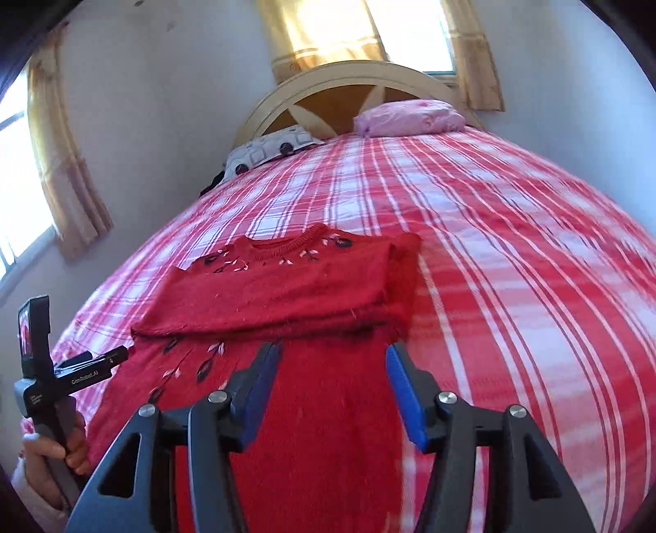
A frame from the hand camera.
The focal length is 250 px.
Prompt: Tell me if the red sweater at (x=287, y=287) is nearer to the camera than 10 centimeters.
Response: No.

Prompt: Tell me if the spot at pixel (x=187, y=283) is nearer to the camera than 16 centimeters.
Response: No.

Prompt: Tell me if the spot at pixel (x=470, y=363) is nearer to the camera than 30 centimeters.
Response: Yes.

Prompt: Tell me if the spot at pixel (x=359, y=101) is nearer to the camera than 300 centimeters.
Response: Yes.

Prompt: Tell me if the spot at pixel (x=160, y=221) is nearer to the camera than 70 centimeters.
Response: No.

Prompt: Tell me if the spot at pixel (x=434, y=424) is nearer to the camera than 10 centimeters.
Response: Yes.

